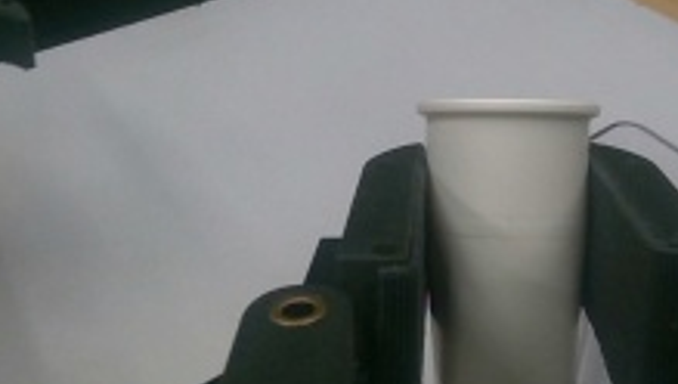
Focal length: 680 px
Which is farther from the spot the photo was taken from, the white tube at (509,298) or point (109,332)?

point (109,332)

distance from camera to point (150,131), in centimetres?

39.4

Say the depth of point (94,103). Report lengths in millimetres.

418

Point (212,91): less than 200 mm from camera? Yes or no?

no

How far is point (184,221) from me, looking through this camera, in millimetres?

338

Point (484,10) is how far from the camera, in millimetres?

458

